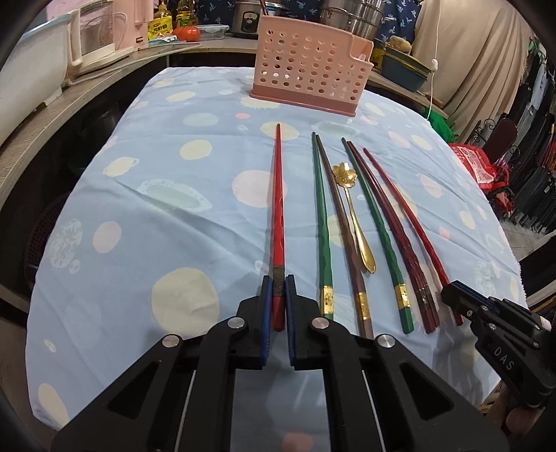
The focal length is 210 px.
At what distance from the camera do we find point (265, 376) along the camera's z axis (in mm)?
101

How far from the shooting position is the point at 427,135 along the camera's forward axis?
367 mm

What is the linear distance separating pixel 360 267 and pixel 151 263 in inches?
5.96

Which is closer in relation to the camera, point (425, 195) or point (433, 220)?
point (433, 220)

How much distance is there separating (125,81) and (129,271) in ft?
1.67

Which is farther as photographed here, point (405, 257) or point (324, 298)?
point (405, 257)

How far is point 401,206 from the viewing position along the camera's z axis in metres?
0.20

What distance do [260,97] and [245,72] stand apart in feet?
0.54

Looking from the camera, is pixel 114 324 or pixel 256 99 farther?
pixel 256 99

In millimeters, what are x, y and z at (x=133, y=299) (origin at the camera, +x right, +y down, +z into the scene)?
(-95, 49, 111)

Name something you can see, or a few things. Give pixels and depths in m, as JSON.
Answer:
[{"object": "pink perforated holder", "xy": [309, 66], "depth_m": 0.251}, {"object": "gold flower spoon", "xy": [354, 215], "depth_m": 0.182}, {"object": "blue dotted cloth", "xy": [167, 215], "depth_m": 0.152}, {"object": "red chopstick", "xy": [278, 208], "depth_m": 0.166}]

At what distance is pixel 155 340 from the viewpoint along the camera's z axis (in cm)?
10.0

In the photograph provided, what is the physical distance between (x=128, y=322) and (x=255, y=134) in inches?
8.75

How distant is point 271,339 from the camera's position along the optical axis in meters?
0.12

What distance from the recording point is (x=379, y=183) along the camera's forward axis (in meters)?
0.22

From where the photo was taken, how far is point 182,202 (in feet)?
0.53

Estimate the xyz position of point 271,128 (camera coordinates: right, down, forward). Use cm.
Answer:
(-0.8, -12.1, 24.6)

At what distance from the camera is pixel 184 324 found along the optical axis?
11.1 cm
